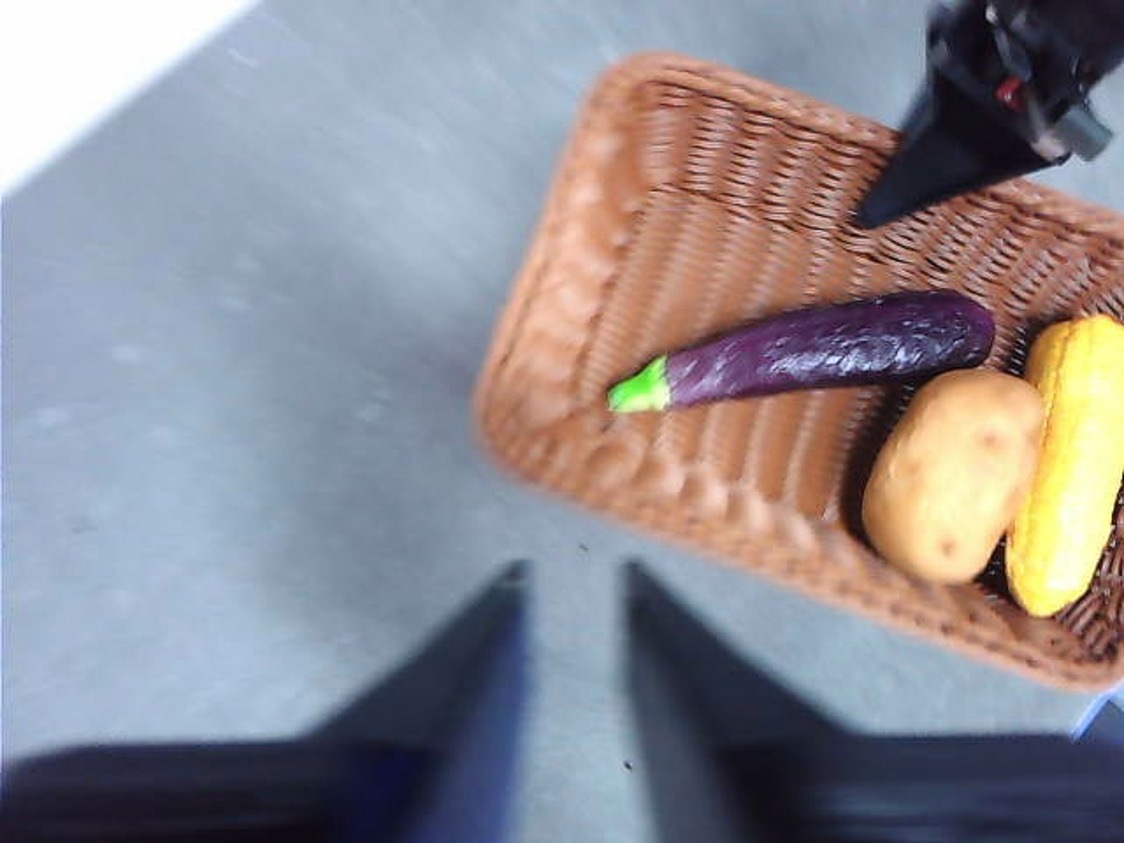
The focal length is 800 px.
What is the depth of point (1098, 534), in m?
0.349
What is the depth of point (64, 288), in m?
0.594
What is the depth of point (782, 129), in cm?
37.9
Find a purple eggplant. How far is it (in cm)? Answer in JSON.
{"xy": [826, 348], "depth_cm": 38.3}
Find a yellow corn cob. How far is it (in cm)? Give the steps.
Pixel: (1072, 461)
Edge pixels: (1053, 615), (1086, 316)
Span in pixels = √((1086 − 1053)² + (615 − 316)²) = 301 px
Physical span ≈ 13.8 cm
Depth = focal length × physical span ÷ span in pixels = 800 × 13.8 ÷ 301 = 36.7 cm
